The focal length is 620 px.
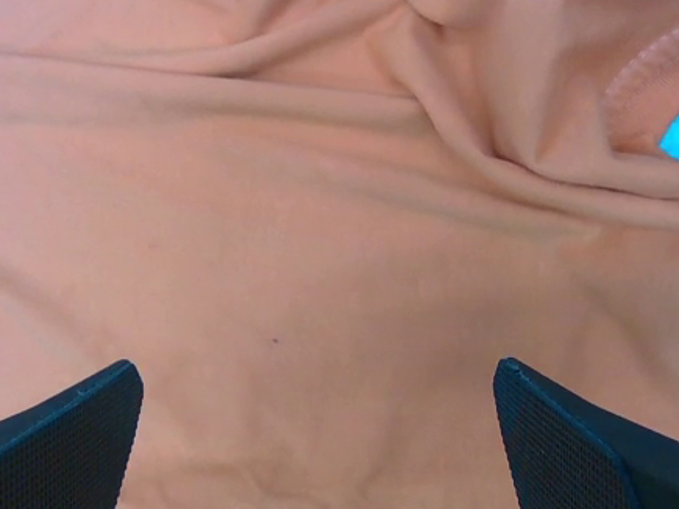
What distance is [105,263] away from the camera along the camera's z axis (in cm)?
27.4

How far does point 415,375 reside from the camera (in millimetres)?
236

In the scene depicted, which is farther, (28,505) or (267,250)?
(267,250)

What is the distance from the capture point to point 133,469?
0.28 meters

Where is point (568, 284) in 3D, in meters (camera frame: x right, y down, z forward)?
(0.082, 0.011, 0.218)

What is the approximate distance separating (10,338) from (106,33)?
149mm

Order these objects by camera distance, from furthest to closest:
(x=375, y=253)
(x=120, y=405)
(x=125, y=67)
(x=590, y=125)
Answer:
1. (x=125, y=67)
2. (x=375, y=253)
3. (x=590, y=125)
4. (x=120, y=405)

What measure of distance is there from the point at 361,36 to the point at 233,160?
7.0 cm

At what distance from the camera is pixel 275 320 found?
0.827ft

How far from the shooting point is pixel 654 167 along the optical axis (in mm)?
205

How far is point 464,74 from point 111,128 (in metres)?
0.15

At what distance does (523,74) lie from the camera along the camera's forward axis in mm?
219

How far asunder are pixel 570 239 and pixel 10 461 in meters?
0.19

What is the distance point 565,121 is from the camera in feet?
0.70

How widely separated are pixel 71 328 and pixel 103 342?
0.02 m

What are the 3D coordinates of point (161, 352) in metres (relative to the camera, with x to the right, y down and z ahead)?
(-0.079, 0.043, 0.268)

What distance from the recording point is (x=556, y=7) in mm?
211

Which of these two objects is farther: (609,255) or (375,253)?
(375,253)

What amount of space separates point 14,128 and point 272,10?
134mm

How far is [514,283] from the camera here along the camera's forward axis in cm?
22.4

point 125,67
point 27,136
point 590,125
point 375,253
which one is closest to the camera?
point 590,125

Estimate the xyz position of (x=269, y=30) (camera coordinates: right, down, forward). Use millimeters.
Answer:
(-28, -89, 249)
